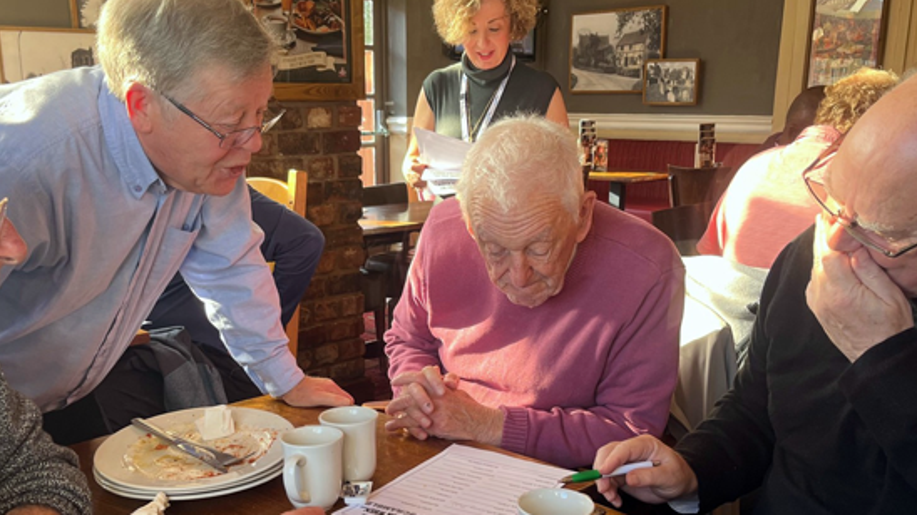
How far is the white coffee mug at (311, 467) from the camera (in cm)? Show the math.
Endpoints: (311, 425), (311, 507)
Actual span ≈ 11.2 cm
Span in pixels = 507 - 425 = 82 px
Focal length ≈ 780 px
Depth = focal length × actual span / span in pixels = 780 × 11.2 / 82 = 106.5 cm
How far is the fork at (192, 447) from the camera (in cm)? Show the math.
Endpoints: (132, 423), (238, 464)
Actual span ≈ 17.8 cm
Span in pixels = √((238 - 132)² + (464 - 423)²) = 114 px
Depth = focal length × actual span / span in pixels = 780 × 17.8 / 114 = 121.8 cm
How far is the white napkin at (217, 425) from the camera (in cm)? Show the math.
Endpoints: (195, 426), (233, 418)
Actual span ≈ 6.6 cm
Span in pixels = √((233 - 195)² + (426 - 418)²) = 39 px
Depth = focal length × actual span / span in pixels = 780 × 6.6 / 39 = 132.0 cm
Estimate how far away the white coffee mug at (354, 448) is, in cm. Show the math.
Endpoints: (348, 406), (348, 482)
Actual span ≈ 11.4 cm
Span in pixels = 482 - 406 = 76 px
Depth = focal length × actual span / span in pixels = 780 × 11.4 / 76 = 117.0 cm
